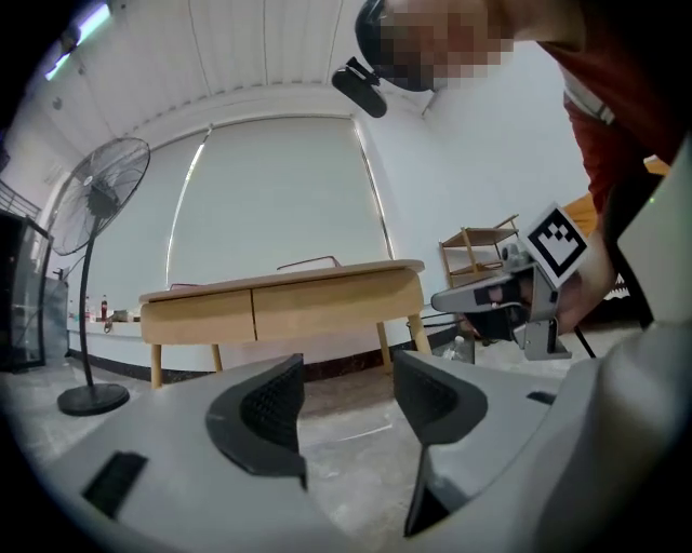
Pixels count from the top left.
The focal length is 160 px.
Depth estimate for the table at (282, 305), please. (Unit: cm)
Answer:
34.1
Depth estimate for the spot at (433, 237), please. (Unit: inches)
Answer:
44.2
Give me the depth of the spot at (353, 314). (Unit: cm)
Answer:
35.8
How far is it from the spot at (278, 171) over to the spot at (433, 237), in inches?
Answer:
55.3
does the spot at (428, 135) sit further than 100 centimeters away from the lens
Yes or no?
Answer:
Yes.
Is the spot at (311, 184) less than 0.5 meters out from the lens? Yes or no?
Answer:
No.
